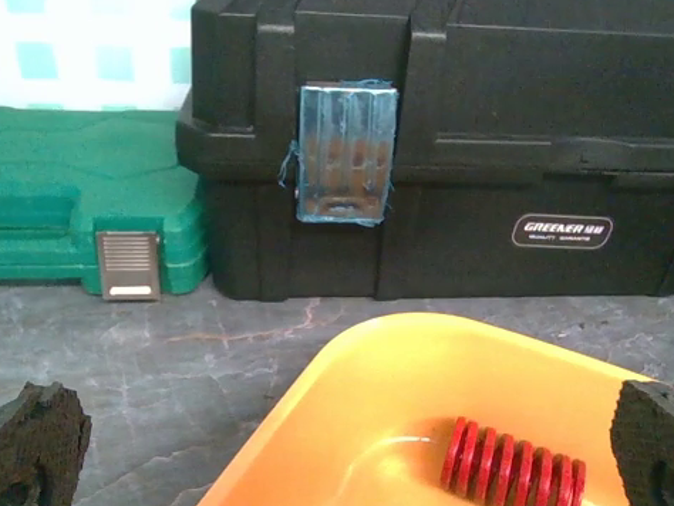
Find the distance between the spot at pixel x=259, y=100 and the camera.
The depth is 26.7 cm.
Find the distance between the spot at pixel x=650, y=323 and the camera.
The depth is 35.0 cm.
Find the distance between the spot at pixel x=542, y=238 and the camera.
The depth is 33.6 cm.
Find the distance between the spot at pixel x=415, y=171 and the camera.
The depth is 29.0 cm.
